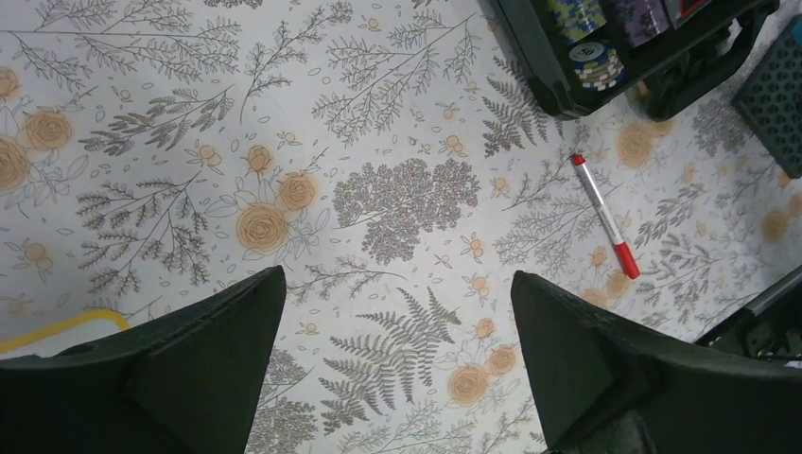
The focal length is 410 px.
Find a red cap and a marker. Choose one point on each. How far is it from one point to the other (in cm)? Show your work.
Red cap: pixel (622, 250), depth ≈ 40.8 cm
Marker: pixel (608, 222), depth ≈ 40.1 cm
Offset across the image ≈ 3.3 cm
Depth offset = 40.8 - 40.1 = 0.7 cm
Straight-line distance = √(offset across the image² + depth offset²) = √(3.3² + 0.7²) = 3.4 cm
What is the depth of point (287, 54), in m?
0.321
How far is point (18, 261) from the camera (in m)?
0.290
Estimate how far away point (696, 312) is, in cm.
45.1
